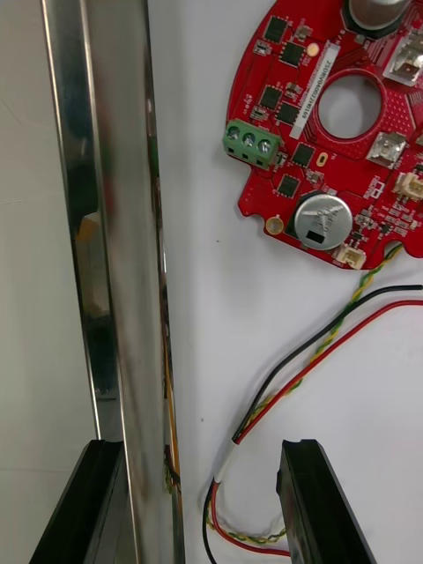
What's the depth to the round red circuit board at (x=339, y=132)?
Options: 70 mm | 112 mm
112 mm
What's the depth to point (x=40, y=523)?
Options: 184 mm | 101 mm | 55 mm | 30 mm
184 mm
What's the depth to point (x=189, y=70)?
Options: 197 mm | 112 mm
112 mm
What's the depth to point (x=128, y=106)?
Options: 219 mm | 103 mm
103 mm
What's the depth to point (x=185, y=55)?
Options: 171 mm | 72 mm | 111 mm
111 mm
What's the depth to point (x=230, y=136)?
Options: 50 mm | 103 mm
103 mm
